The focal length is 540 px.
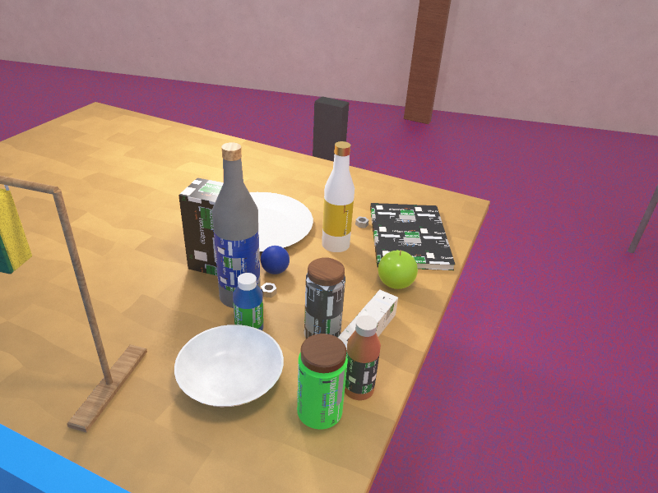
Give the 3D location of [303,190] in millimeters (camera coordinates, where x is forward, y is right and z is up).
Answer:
(1345, -64, 140)

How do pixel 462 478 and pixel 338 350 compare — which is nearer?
pixel 338 350

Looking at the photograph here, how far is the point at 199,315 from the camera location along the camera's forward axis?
961mm

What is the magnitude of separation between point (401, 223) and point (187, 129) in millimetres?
759

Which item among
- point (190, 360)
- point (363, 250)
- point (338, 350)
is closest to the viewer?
point (338, 350)

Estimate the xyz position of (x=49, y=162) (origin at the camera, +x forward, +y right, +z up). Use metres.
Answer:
(1.397, -0.719, 0.217)

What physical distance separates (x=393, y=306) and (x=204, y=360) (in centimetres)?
33.4

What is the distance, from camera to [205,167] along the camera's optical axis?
1.418 metres

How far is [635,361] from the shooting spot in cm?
190.2

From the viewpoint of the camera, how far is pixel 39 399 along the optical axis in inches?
31.47

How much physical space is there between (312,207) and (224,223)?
1.403 feet

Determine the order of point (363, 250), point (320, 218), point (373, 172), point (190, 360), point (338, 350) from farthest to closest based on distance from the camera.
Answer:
point (373, 172) → point (320, 218) → point (363, 250) → point (190, 360) → point (338, 350)

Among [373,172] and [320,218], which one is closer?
[320,218]

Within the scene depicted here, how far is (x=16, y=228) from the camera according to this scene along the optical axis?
66.5 cm

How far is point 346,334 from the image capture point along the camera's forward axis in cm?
87.9

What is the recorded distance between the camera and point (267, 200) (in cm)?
127.4

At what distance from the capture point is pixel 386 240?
115.6 cm

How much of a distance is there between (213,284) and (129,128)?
30.96 inches

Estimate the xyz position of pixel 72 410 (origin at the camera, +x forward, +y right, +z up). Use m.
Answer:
(0.787, -0.372, -0.238)

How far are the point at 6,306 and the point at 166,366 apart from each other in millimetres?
337

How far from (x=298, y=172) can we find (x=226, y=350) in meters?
0.649

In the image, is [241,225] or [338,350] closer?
[338,350]

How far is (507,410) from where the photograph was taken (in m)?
1.700
